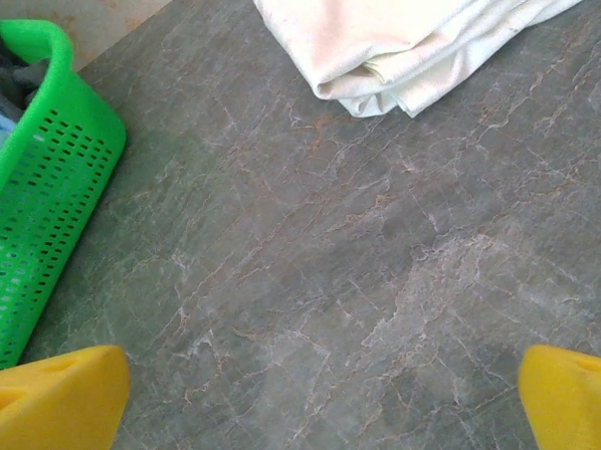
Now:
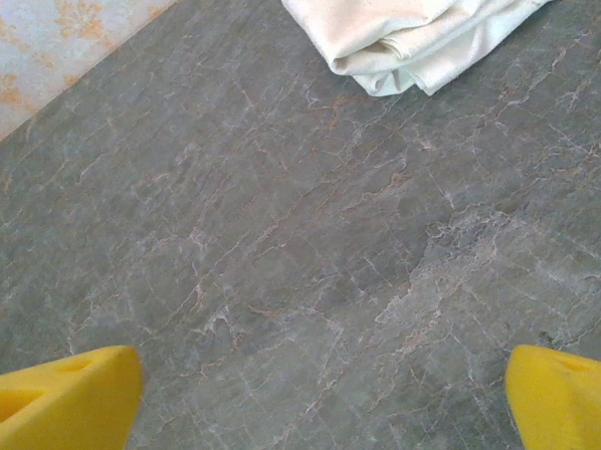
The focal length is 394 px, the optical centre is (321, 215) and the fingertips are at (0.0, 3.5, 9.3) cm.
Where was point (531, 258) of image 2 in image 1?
[513, 281]
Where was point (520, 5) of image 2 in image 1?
[498, 31]
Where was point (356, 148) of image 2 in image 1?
[340, 169]
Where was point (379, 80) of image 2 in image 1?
[362, 103]
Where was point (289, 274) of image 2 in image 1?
[275, 297]
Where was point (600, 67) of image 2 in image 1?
[575, 94]
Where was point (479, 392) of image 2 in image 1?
[465, 415]
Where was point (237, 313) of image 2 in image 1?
[222, 337]
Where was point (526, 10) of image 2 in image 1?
[504, 36]
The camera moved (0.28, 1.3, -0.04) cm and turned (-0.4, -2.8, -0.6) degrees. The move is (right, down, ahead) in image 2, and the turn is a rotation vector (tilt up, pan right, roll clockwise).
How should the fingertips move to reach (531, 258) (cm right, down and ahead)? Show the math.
In image 1: (513, 281)
Lens distortion: small
Without the rotation = (513, 281) rotated by (0.4, 2.8, 0.6) degrees = (536, 282)
Parallax in y = 282 - 258 = 24 px
Pixels from centre = 282 - 215 = 67 px
Depth = (focal length * move down - pixels from centre * move ahead) / parallax = (394 * 1.3 - 67 * (-0.04)) / 24 = (512.2 - (-2.68)) / 24 = 514.88 / 24 = 21.5 cm
Right of the camera = (x - centre x) * depth / focal length = (531 - 321) * 21.5 / 394 = 11.5 cm
Down from the camera = (y - centre y) * depth / focal length = (258 - 215) * 21.5 / 394 = 2.3 cm
Offset = (right, down, depth) - fingertips = (11.5, 2.3, 21.5) - (0.0, 3.5, 9.3) = (11.5, -1.2, 12.2) cm
Between the fingers? no
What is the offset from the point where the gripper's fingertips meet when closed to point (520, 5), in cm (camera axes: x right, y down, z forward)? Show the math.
In image 1: (498, 31)
Lens distortion: small
Without the rotation = (498, 31) rotated by (0.4, 2.8, 0.6) degrees = (524, 25)
Parallax in y = 25 - 5 = 20 px
Pixels from centre = 25 - 215 = -190 px
Depth = (focal length * move down - pixels from centre * move ahead) / parallax = (394 * 1.3 - (-190) * (-0.04)) / 20 = (512.2 - 7.6) / 20 = 504.6 / 20 = 25.2 cm
Right of the camera: about 12.9 cm
Down from the camera: about -13.6 cm
Offset = (right, down, depth) - fingertips = (12.9, -13.6, 25.2) - (0.0, 3.5, 9.3) = (12.9, -17.1, 15.9) cm
Between the fingers? no
